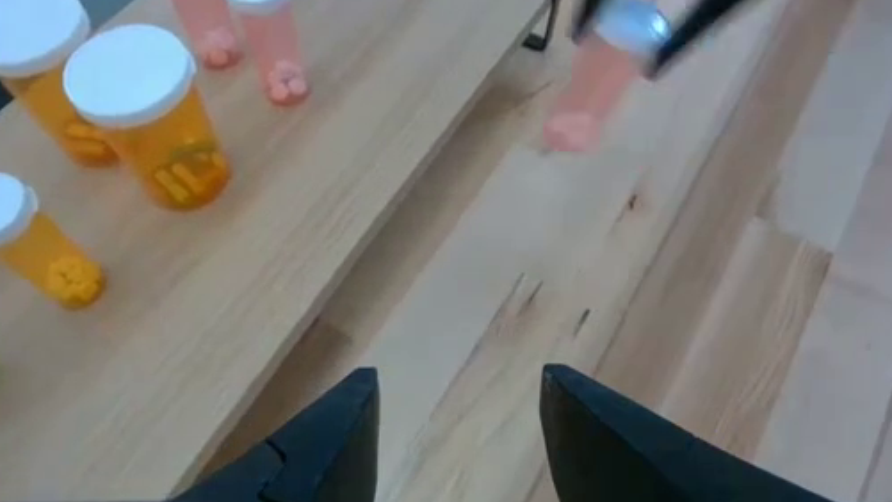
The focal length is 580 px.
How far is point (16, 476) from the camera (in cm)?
21.2
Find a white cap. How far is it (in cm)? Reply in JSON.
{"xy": [22, 31], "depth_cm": 21.6}
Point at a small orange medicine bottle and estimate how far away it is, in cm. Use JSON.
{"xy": [627, 34], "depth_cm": 20.1}
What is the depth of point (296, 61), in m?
0.274
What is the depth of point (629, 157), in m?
0.328
